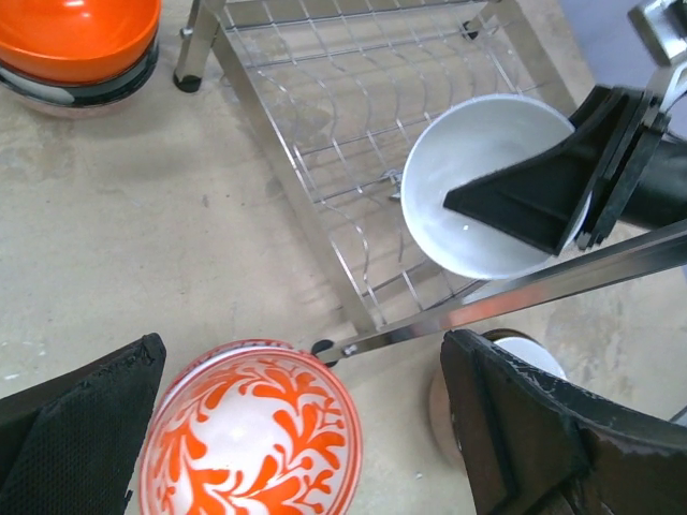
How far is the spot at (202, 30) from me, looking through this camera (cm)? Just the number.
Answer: 33.5
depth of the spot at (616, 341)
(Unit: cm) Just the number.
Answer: 55.3
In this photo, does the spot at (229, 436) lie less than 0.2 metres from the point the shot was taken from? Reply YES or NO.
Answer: NO.
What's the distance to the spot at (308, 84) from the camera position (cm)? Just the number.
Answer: 45.5
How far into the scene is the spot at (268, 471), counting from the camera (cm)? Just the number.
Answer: 26.9
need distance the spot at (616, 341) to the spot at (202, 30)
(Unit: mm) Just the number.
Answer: 552
